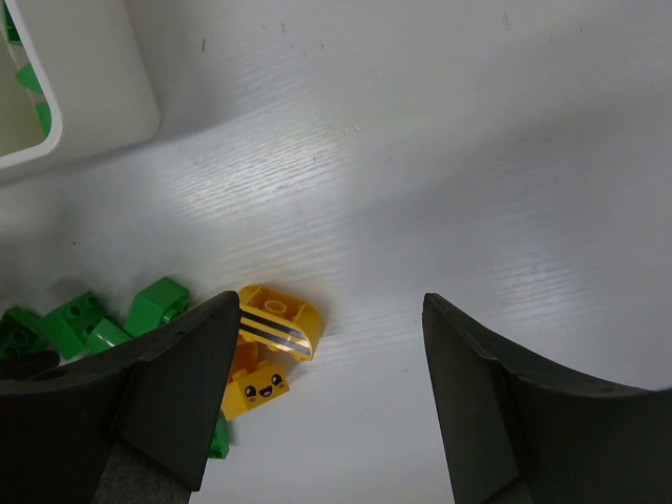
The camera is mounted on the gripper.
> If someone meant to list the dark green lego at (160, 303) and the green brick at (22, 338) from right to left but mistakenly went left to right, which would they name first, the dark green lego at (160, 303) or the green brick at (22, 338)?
the green brick
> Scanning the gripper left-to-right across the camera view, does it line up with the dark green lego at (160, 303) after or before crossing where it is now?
before
